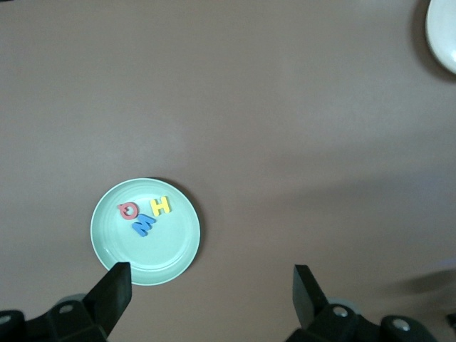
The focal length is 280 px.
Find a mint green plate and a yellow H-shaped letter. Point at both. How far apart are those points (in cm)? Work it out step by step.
Mint green plate: pixel (159, 256), depth ≈ 52.3 cm
Yellow H-shaped letter: pixel (164, 206), depth ≈ 51.2 cm
Offset across the image ≈ 9.7 cm
Depth offset = 52.3 − 51.2 = 1.1 cm
Distance = √(offset across the image² + depth offset²) = √(9.7² + 1.1²) = 9.8 cm
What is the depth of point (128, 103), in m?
0.507
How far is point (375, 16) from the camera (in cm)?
49.4
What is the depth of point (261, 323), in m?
0.540
